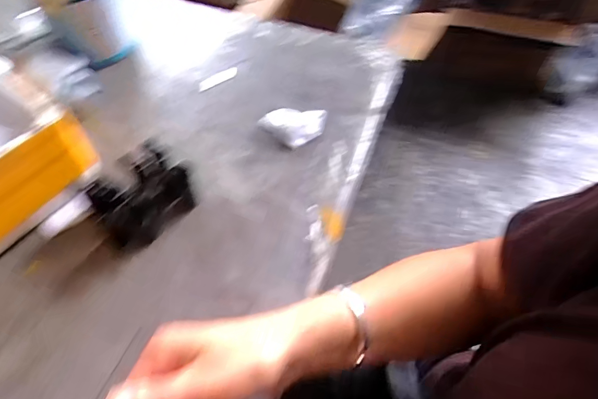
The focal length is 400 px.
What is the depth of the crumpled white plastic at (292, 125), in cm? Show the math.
Opposite edges: (257, 124), (324, 128)
Physical size ≈ 8.4 cm
Apparent size = √((324 − 257)² + (128 − 124)²) = 67 px
Depth = focal length × physical size ÷ apparent size = 400 × 8.4 ÷ 67 = 50.1 cm
